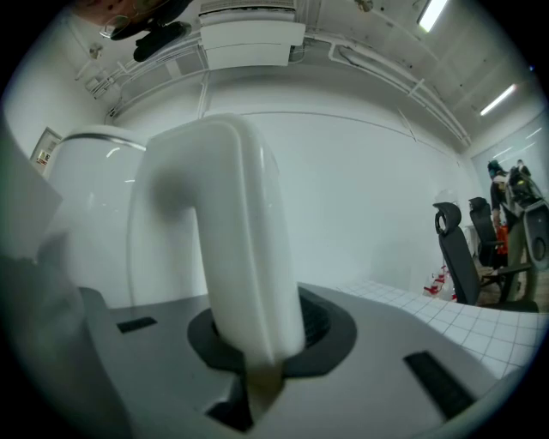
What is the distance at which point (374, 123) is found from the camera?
969mm

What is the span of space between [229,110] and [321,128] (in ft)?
2.57

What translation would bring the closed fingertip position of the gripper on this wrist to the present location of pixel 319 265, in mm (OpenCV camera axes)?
(256, 226, 578)

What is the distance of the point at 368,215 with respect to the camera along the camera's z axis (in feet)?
2.50

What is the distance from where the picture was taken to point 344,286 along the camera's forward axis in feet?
2.03

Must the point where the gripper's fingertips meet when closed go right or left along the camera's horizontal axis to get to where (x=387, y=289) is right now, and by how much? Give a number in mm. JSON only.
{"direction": "right", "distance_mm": 541}

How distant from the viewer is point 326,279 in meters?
0.67

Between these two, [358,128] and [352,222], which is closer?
[352,222]

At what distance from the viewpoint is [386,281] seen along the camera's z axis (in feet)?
2.25

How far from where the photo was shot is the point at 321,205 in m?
0.75

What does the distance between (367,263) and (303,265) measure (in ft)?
1.46

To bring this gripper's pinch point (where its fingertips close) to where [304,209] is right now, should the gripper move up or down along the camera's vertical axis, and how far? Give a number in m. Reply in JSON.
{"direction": "up", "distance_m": 0.093}

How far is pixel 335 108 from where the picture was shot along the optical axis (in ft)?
3.14

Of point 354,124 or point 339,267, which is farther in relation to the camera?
point 354,124

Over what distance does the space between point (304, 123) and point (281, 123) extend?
185 millimetres

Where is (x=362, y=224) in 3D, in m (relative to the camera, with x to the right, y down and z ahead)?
(0.566, 0.051, 0.747)

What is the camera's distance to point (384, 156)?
884 mm

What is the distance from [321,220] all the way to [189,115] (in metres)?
1.41

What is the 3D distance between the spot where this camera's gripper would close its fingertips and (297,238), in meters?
0.61

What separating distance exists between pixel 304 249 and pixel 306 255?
0.03 m

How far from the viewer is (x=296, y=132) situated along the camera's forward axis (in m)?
0.85

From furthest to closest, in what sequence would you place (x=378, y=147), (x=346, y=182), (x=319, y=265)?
1. (x=378, y=147)
2. (x=346, y=182)
3. (x=319, y=265)

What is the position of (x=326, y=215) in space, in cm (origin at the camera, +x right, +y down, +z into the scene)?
(30.4, -0.5, 74.1)

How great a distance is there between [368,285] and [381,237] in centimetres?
36.6

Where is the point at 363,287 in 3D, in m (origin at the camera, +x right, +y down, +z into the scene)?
(0.461, 0.376, 0.550)

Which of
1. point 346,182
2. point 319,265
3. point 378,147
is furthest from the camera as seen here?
point 378,147

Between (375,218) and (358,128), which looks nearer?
(375,218)
